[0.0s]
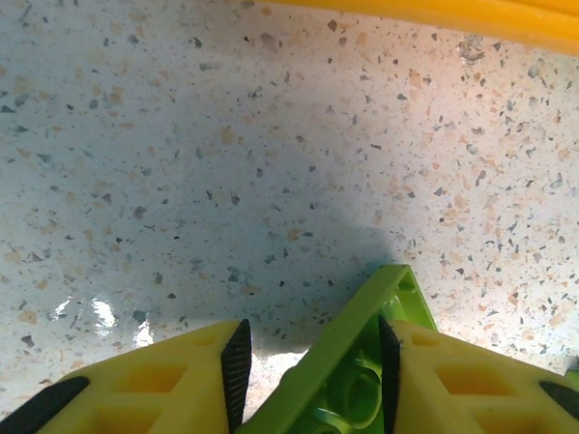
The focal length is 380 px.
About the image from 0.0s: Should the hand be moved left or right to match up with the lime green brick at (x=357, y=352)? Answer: right
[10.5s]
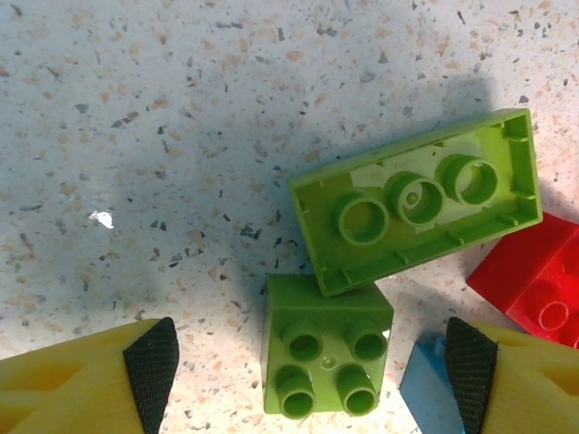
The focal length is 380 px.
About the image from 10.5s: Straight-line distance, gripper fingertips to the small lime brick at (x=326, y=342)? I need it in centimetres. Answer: 0.7 cm
